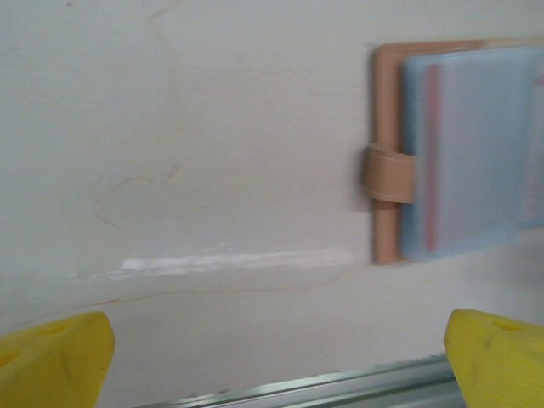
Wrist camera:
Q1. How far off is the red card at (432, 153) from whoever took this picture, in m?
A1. 0.15 m

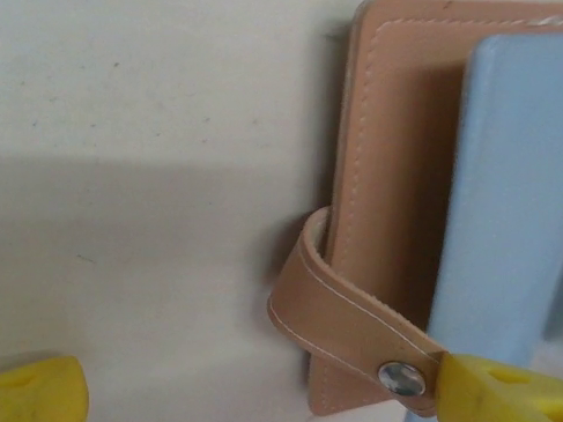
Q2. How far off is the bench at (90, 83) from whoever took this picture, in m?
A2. 0.08 m

